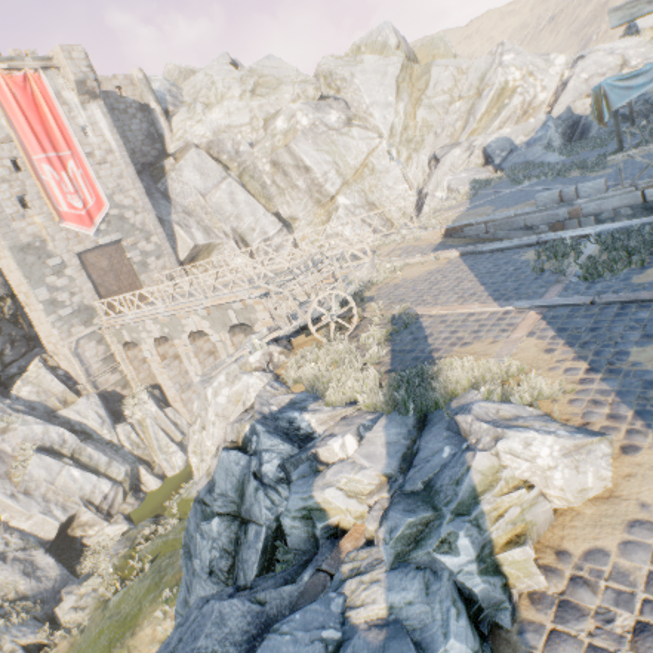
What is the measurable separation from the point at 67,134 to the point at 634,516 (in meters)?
31.3

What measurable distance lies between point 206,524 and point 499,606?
4.82 meters

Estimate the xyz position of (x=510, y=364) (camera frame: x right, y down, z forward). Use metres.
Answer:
(2.71, 0.56, 6.88)

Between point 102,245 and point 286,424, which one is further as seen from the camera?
point 102,245

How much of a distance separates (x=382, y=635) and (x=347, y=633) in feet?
1.17

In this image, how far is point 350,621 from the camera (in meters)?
3.93

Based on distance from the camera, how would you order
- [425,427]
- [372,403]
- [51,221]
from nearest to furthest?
[425,427] → [372,403] → [51,221]

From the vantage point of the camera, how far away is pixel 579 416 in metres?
5.49

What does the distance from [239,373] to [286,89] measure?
34.5 m

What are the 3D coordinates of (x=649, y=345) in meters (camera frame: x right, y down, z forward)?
(4.40, 0.26, 6.29)

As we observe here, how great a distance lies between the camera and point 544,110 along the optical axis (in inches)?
1159

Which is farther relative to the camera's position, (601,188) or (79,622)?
(79,622)

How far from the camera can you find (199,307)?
2205 centimetres

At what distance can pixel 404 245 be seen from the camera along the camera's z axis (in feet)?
60.1

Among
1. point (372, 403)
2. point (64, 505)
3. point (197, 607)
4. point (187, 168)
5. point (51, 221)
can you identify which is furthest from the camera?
point (187, 168)

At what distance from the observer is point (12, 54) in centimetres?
2534

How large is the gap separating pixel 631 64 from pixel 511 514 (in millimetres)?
33961

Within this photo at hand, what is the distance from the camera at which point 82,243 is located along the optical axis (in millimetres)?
27138

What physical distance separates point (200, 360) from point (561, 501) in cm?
2200

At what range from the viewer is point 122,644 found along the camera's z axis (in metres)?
14.8

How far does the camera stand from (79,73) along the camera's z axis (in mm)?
27477

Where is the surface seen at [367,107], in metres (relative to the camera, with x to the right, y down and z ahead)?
(3.17, -16.29, 34.91)

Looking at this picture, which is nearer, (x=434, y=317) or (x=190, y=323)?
(x=434, y=317)
